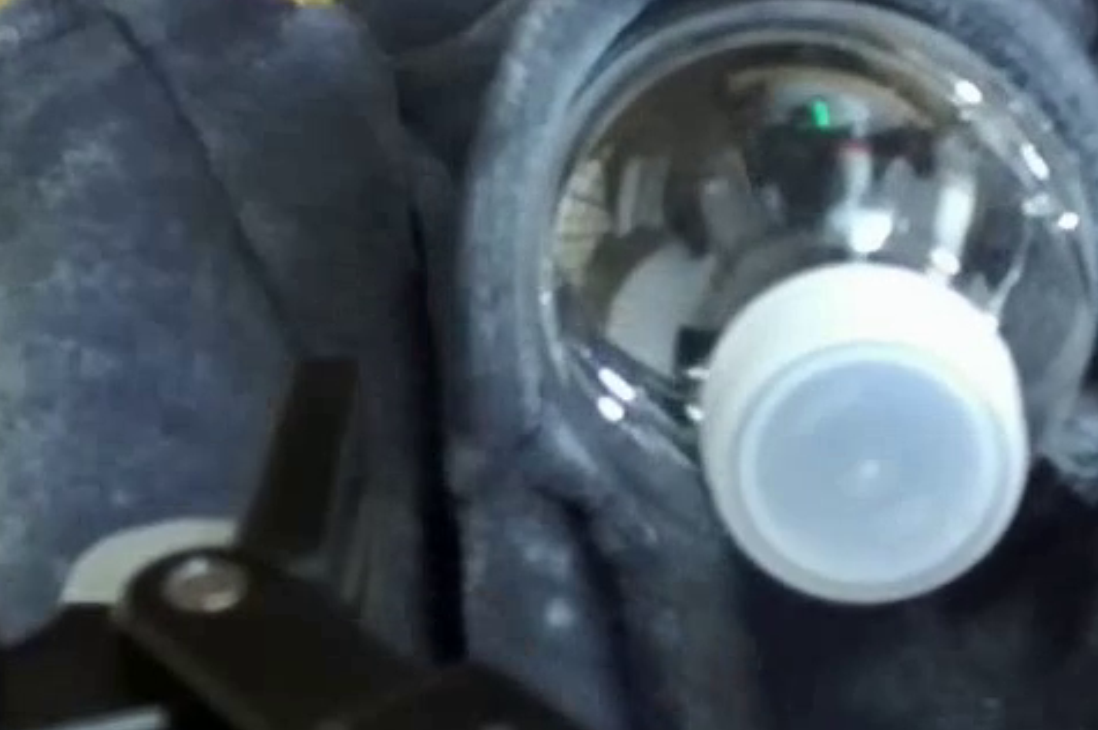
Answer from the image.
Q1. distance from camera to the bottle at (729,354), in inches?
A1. 5.8 inches

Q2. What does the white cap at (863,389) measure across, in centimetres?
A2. 2.8 centimetres

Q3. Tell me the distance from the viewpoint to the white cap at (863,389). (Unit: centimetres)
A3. 14.3 centimetres

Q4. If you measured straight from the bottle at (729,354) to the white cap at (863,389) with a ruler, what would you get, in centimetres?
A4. 1.2 centimetres

